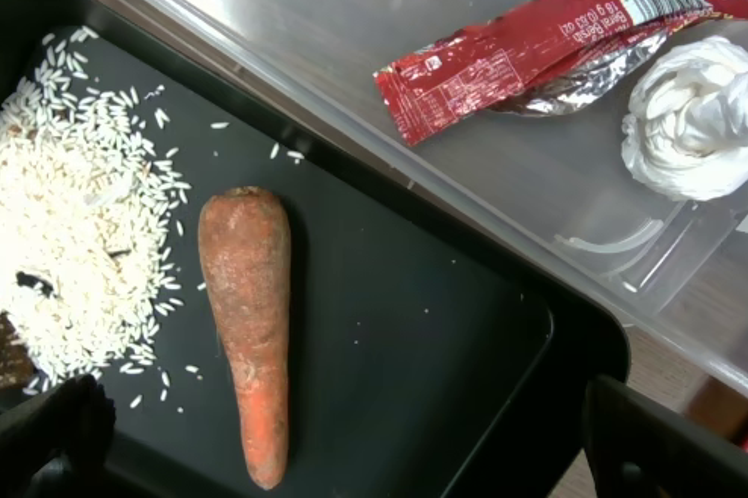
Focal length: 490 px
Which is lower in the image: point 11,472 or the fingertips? Point 11,472
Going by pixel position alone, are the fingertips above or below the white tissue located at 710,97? Below
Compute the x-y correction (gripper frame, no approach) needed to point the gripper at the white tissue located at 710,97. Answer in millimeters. right: 119, then up: 41
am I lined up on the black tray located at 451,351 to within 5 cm Nope
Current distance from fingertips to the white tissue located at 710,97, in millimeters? 155
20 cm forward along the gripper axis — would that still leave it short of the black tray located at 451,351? Nope
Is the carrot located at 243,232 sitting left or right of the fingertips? left
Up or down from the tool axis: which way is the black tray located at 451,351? down
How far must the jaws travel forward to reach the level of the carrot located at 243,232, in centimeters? 8.4
